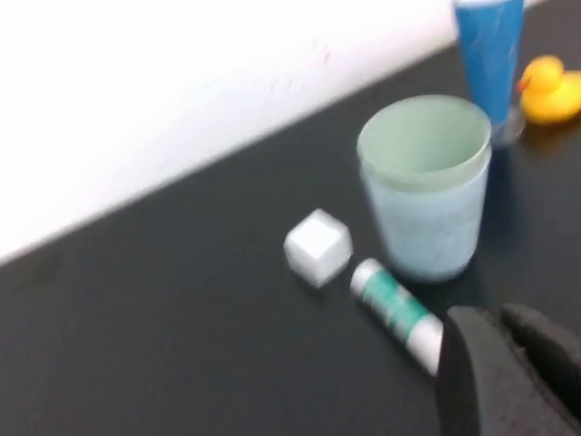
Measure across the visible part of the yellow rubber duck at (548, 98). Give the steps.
Actual size: about 5.8 cm
Endpoints: (548, 55), (548, 123)
Size in pixels = 123 - 55 = 68 px
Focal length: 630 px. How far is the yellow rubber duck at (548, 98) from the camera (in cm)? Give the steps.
Distance from the camera = focal length * actual size / size in pixels = 630 * 5.8 / 68 = 53.7 cm
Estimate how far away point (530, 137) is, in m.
0.539
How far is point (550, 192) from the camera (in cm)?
48.4
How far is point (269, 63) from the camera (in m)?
0.623
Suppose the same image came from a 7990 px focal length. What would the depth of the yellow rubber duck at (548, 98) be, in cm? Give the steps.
Distance from the camera = focal length * actual size / size in pixels = 7990 * 5.8 / 68 = 681.5 cm
